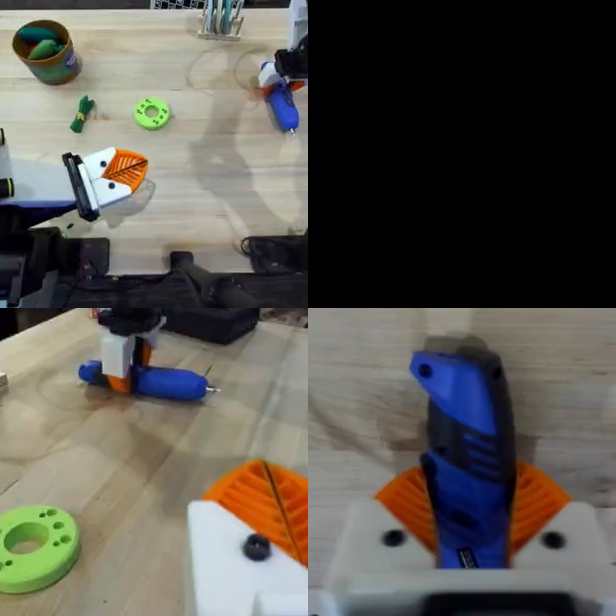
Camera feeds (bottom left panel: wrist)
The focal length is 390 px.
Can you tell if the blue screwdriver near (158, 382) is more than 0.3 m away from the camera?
yes
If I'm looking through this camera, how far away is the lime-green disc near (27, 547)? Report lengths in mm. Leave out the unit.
359
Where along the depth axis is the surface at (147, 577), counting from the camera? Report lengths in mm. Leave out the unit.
337
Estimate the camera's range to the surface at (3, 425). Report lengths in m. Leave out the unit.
0.532
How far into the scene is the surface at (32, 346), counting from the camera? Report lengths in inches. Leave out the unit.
30.2
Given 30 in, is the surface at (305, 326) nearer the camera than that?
no
